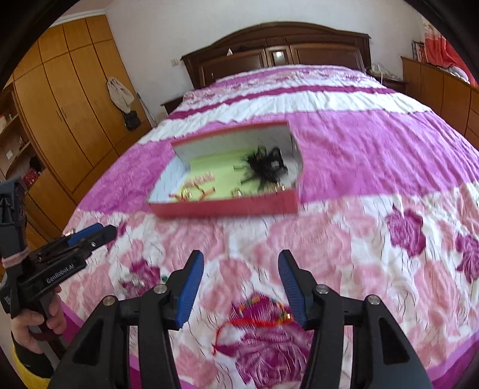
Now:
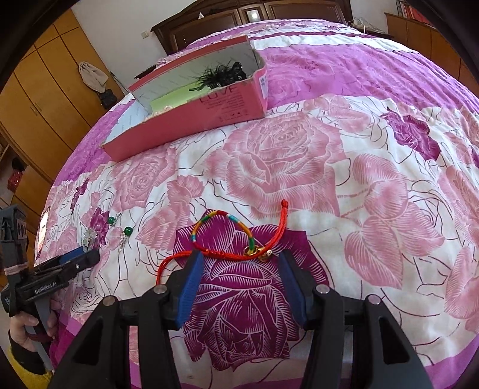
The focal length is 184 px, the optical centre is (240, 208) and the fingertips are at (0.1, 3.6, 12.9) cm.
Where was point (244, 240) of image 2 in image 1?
[278, 313]
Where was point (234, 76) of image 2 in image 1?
[273, 161]
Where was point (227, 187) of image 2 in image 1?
[269, 277]
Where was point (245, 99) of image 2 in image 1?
[286, 201]
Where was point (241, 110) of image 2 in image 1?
[280, 207]
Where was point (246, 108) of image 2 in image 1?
[285, 206]
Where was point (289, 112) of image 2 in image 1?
[317, 213]
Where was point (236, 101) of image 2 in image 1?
[279, 201]
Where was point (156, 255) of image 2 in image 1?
[214, 317]
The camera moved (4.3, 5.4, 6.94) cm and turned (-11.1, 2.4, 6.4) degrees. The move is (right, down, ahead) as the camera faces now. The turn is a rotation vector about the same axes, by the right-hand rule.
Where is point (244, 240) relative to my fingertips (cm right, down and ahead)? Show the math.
Same point in image 1: (278, 313)
Lens distortion: too large to triangulate
Depth ≈ 12.1 cm
Right of the camera = (x − centre x) × depth ÷ focal length = (244 − 240) × 12.1 ÷ 184 = 0.3 cm
Down from the camera = (y − centre y) × depth ÷ focal length = (240 − 208) × 12.1 ÷ 184 = 2.1 cm
From the fingertips = (right, down, depth) − fingertips = (0.3, 2.1, 12.1) − (0.1, 3.6, 12.9) = (0.2, -1.5, -0.8) cm
Between the fingers? maybe
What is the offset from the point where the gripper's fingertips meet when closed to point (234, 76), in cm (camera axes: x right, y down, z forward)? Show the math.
Same point in image 1: (273, 161)
Lens distortion: too large to triangulate
Depth ≈ 22.1 cm
Right of the camera ≈ -0.9 cm
Down from the camera ≈ -19.5 cm
From the fingertips = (right, down, depth) − fingertips = (-0.9, -19.5, 22.1) − (0.1, 3.6, 12.9) = (-1.0, -23.1, 9.2) cm
Between the fingers? no
